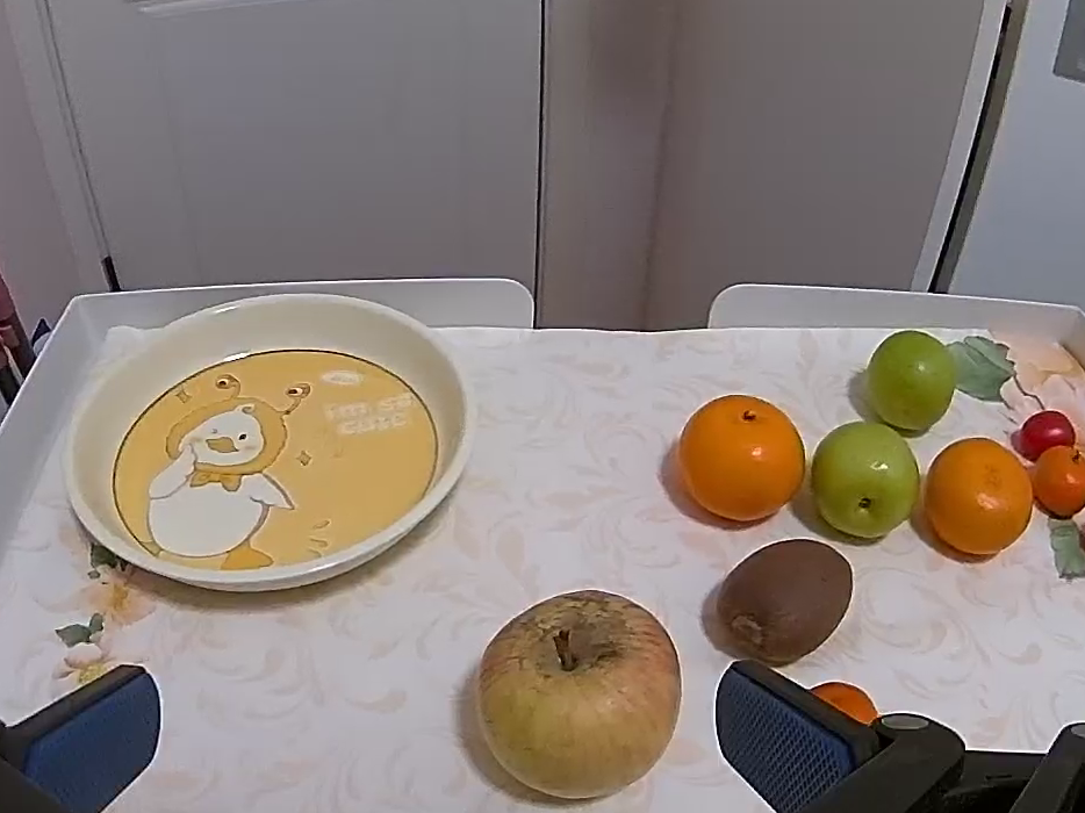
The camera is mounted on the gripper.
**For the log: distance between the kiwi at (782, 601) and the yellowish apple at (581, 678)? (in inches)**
4.1 in

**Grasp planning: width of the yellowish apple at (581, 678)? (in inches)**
2.7 in

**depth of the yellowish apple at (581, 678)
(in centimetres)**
27.2 cm

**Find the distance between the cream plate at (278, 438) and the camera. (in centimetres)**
43.2 cm

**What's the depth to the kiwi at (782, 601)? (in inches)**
12.6 in

